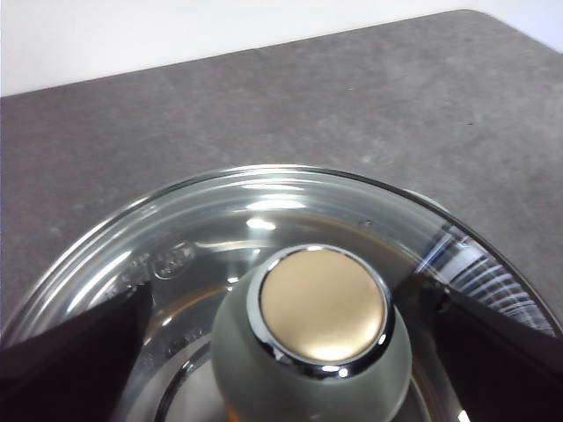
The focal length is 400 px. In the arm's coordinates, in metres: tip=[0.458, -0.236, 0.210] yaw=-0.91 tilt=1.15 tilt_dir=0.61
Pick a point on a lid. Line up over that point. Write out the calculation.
Lid: pixel (190, 237)
Where the gripper would land: (288, 292)
Offset right in the image ≈ -0.048 m
Offset up in the image ≈ 0.072 m
Image right, in the arm's axes = (cos(yaw), sin(yaw)) = (cos(-0.91), sin(-0.91)) = (0.614, -0.790)
Image up, in the arm's axes = (-sin(yaw), cos(yaw)) = (0.790, 0.614)
Move = offset right × image right + offset up × image up = -0.048 × (0.614, -0.790) + 0.072 × (0.790, 0.614) = (0.027, 0.082) m
Target = tip + move = (0.458, -0.236) + (0.027, 0.082) = (0.485, -0.154) m
Distance to move = √(0.027² + 0.082²) = 0.086 m
Lined up to begin with (within 0.02 m)? 0.086 ≥ 0.02, so no
